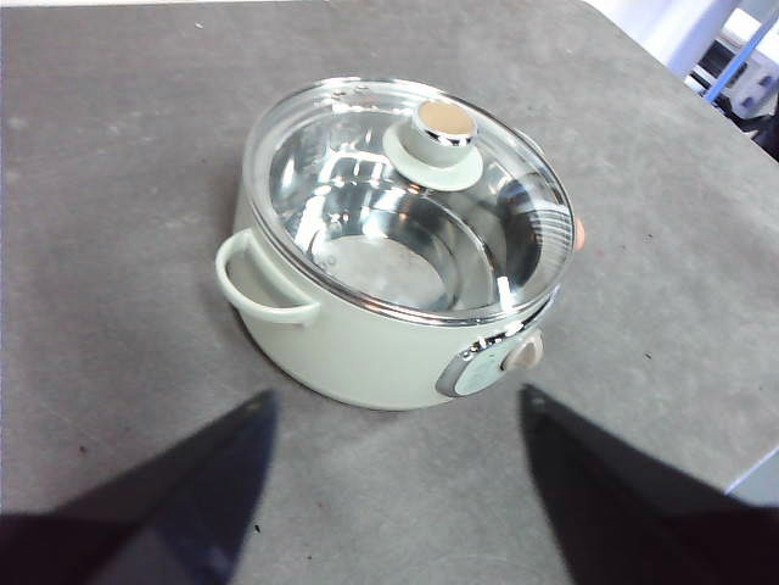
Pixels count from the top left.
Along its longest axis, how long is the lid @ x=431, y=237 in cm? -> I make the lid @ x=431, y=237 about 23.2 cm.
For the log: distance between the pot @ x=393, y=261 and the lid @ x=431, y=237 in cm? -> 4.2 cm or so.
